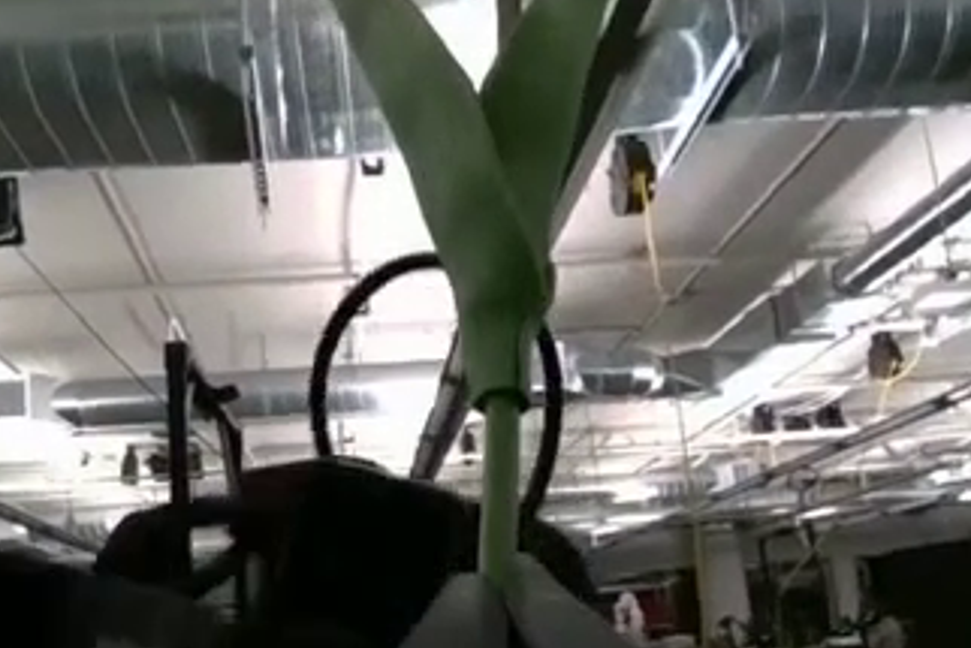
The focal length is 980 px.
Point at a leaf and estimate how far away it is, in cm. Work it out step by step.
Pixel: (538, 79)
Edge pixels: (493, 66), (584, 87)
Apparent size = sqrt((584 - 493)^2 + (87 - 66)^2) = 93 px
Actual size: about 1.2 cm
Distance from the camera = focal length * actual size / apparent size = 980 * 1.2 / 93 = 12.6 cm
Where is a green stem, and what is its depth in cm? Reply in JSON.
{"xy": [502, 405], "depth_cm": 11.2}
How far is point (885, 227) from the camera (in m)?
4.204
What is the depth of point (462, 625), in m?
0.090
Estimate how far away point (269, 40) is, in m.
2.459
